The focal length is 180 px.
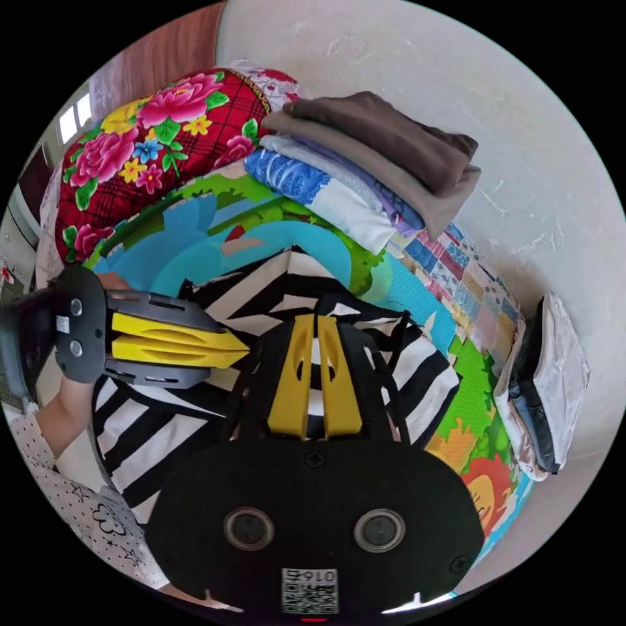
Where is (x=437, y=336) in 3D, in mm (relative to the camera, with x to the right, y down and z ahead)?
(231, 33, 299)

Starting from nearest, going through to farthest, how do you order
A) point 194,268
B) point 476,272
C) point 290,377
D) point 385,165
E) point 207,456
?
point 207,456 < point 290,377 < point 385,165 < point 194,268 < point 476,272

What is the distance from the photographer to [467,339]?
0.310 m

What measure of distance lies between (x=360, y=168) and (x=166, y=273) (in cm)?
39.2

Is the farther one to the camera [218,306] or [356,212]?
[356,212]

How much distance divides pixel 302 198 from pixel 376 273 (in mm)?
211

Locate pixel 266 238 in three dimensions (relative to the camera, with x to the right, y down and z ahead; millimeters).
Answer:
(-90, -150, 317)

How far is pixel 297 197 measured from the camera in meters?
0.327

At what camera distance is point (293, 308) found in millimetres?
261

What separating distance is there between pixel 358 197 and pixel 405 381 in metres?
0.324

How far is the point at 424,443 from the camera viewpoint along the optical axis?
0.203 m

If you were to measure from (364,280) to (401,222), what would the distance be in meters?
0.133

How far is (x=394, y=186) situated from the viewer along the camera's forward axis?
0.226 meters

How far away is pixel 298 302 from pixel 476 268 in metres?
0.555

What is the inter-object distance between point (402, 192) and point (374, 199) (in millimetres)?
68

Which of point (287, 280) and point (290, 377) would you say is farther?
point (287, 280)

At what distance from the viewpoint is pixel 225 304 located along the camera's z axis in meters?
0.252

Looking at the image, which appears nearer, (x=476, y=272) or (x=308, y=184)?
(x=308, y=184)

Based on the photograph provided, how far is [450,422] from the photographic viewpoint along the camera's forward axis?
0.239m

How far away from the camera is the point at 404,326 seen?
0.822 feet

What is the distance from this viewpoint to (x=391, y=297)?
1.023 ft

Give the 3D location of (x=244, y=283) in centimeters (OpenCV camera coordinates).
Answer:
(-10.8, -5.5, 26.9)

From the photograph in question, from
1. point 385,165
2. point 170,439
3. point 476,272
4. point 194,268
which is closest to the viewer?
point 170,439
